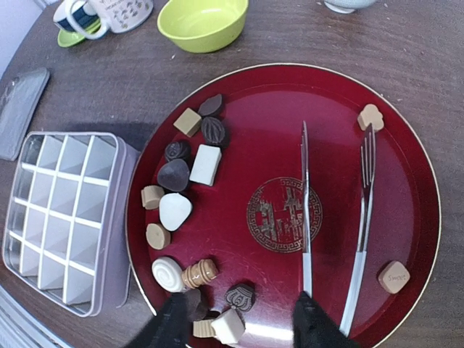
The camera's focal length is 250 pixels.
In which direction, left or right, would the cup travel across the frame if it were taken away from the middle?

left

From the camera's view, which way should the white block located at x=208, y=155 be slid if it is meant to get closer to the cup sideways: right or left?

left

